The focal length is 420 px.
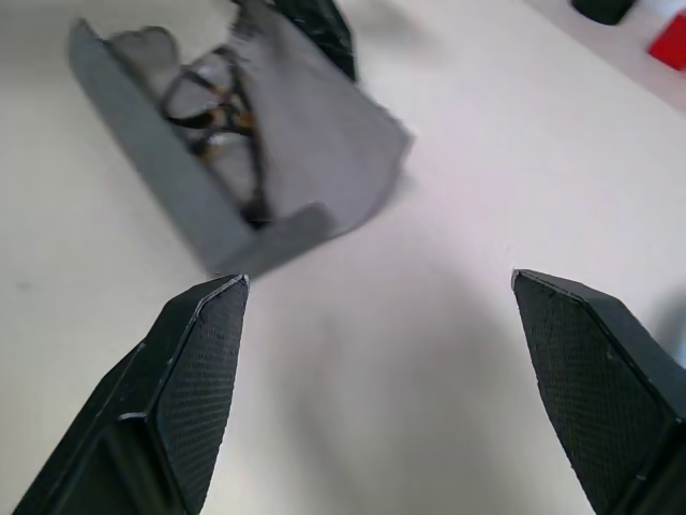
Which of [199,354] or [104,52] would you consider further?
[104,52]

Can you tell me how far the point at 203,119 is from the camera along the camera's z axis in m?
0.224

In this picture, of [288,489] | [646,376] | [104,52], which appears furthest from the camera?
[104,52]

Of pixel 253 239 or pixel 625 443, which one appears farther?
pixel 253 239

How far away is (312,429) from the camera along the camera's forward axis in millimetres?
151

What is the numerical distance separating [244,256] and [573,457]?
0.443 feet

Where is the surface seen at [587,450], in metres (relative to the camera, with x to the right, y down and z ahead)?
(0.043, 0.033, 0.071)

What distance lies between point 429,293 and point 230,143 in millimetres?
127

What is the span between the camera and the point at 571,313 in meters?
0.077

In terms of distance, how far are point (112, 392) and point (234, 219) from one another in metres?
0.124

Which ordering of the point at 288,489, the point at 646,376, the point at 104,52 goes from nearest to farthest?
the point at 646,376 < the point at 288,489 < the point at 104,52

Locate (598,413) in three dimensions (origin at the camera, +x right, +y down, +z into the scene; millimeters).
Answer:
(43, 26, 69)

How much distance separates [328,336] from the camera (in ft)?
0.571

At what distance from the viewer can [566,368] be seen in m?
0.078

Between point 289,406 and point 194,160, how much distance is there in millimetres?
116

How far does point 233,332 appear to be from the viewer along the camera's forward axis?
0.300 ft

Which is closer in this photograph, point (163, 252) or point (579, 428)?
point (579, 428)

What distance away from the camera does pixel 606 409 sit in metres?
0.067

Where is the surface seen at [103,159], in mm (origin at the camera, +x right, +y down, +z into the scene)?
(-119, -50, 213)

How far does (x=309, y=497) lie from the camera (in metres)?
0.138

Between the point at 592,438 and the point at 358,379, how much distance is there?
0.103m

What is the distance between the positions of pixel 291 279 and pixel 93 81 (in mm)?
146

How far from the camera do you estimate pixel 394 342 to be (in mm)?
178
